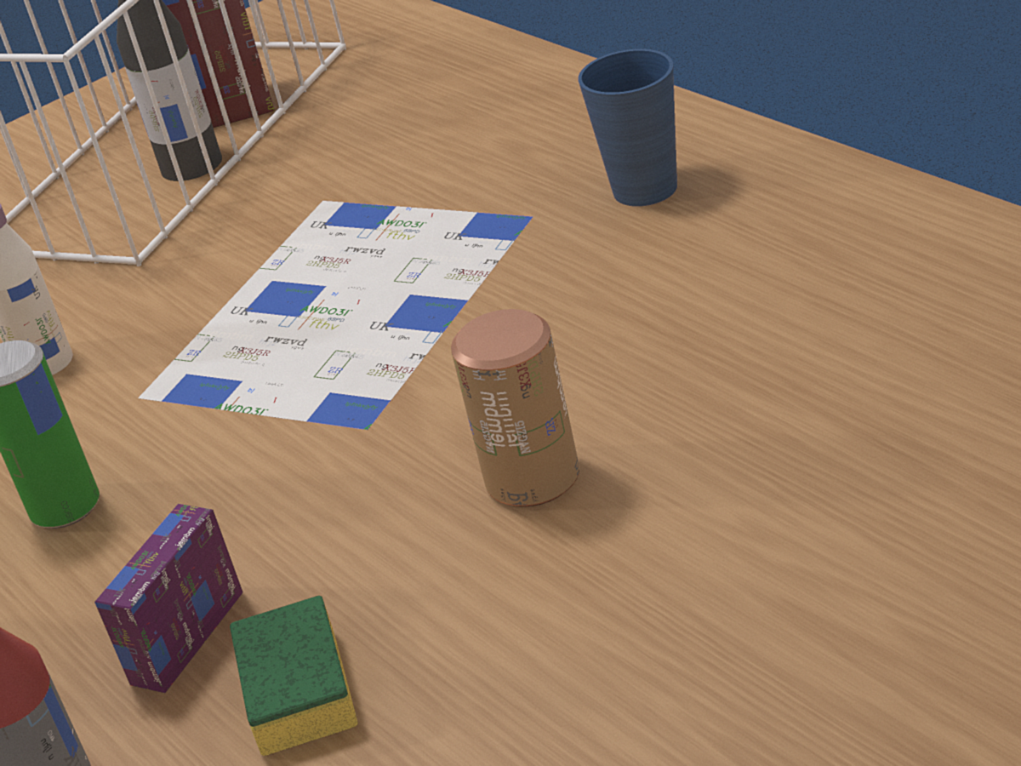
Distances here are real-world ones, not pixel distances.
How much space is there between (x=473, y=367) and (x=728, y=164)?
1.554 feet

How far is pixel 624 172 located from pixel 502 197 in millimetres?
127

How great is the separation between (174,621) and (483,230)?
1.699 ft

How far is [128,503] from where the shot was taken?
1.337 m

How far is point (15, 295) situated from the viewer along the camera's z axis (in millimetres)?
1455

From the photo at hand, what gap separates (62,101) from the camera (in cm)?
179.1

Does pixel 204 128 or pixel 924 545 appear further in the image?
pixel 204 128

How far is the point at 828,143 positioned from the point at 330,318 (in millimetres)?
448

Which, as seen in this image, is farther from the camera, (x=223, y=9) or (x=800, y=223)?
(x=223, y=9)

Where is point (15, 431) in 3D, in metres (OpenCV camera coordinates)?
(-0.341, 0.034, 1.274)

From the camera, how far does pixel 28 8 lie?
68.31 inches

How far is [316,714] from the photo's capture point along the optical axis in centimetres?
109.4

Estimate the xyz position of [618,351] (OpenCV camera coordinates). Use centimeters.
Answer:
(8.0, -2.3, 137.6)

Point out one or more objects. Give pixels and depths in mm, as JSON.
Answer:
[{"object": "box", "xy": [169, 597], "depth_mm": 1157}, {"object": "sponge", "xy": [292, 676], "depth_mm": 1109}]

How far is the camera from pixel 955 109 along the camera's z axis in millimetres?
3330

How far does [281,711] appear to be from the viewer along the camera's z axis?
3.565 ft

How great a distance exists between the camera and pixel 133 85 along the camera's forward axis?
1694 mm
